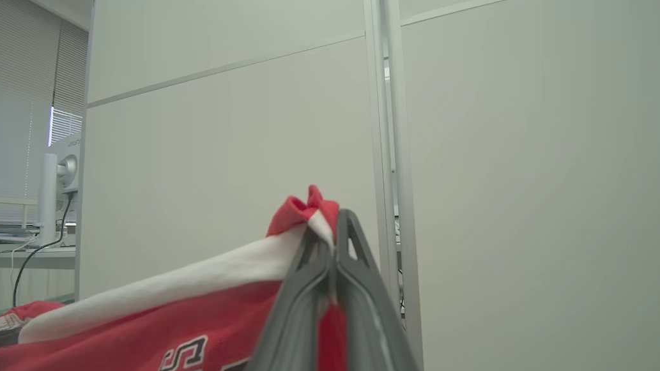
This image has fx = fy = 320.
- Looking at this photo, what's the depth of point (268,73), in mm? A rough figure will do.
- 762mm
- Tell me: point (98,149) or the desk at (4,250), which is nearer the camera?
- Point (98,149)
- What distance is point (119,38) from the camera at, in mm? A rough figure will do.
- 942mm
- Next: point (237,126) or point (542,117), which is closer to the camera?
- Point (542,117)
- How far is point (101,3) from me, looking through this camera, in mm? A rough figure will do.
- 978mm
